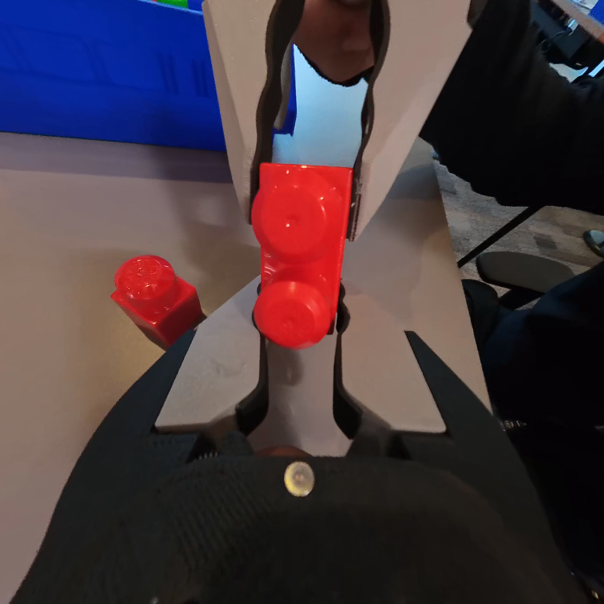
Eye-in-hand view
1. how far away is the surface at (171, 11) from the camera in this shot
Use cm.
16.3 cm.
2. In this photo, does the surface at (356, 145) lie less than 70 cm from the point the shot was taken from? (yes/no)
Yes.
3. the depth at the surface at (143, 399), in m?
0.069 m.
